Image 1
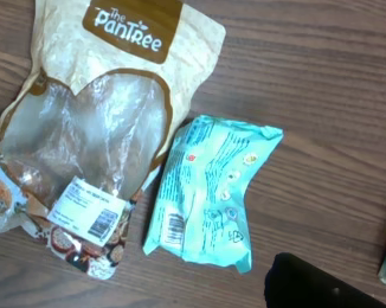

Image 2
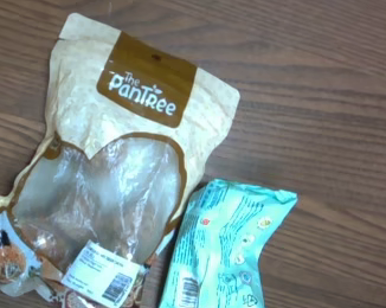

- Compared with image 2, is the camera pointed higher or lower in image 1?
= lower
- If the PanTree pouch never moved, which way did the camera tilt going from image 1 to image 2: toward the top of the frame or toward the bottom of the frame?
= toward the top of the frame
